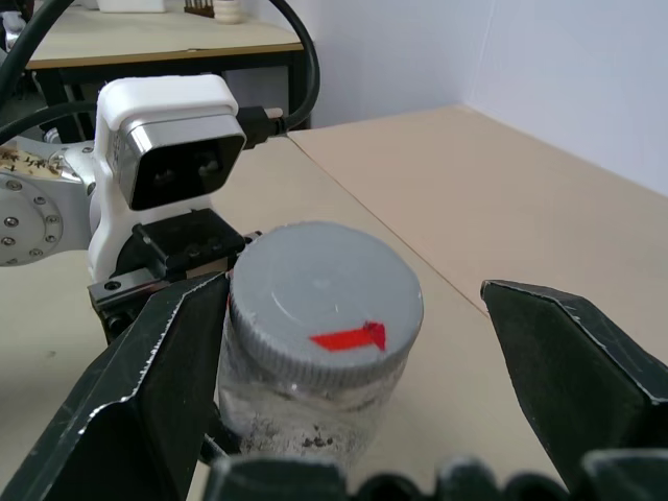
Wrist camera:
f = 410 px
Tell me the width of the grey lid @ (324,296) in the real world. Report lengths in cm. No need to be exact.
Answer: 4 cm.
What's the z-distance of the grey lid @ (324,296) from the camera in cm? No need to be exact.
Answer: 9 cm.
